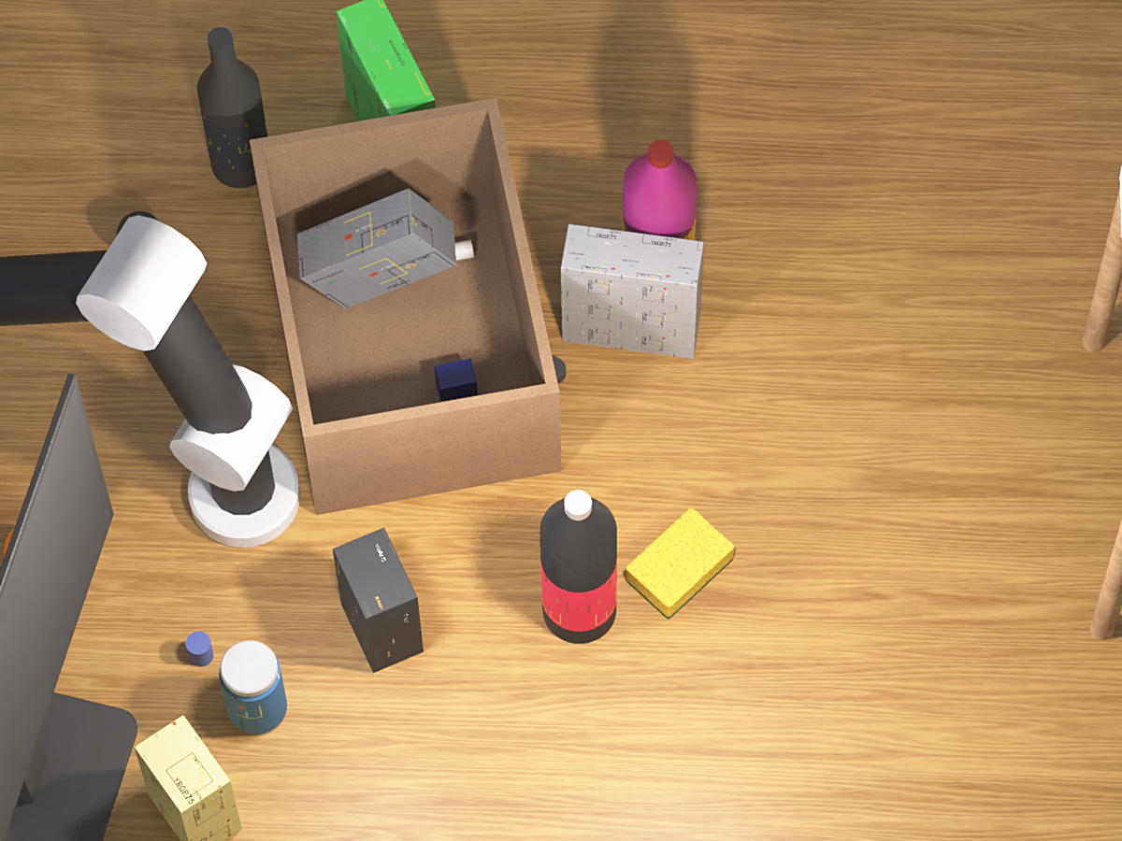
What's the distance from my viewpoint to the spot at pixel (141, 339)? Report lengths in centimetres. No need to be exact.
430 cm.
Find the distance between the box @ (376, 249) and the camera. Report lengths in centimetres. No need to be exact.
472 cm.
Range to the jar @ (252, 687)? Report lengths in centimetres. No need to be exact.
449 cm.
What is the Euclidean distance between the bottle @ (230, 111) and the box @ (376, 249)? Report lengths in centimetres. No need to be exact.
25 cm.
